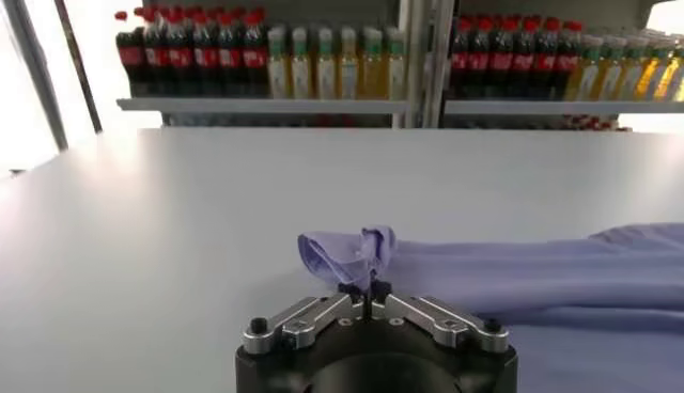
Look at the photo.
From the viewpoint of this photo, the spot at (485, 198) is 39.7 centimetres away.
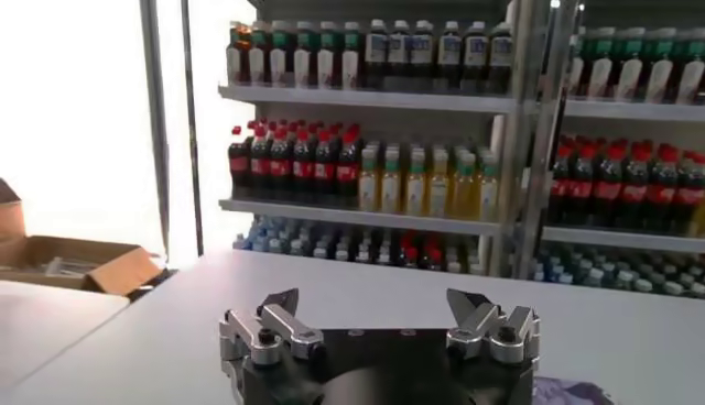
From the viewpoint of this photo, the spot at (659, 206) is 100.3 centimetres away.
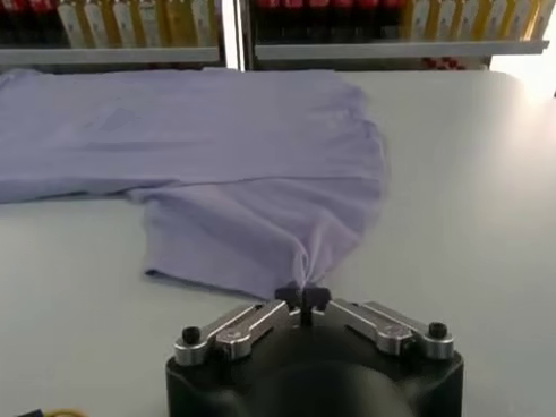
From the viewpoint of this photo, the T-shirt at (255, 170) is 35.4 centimetres away.
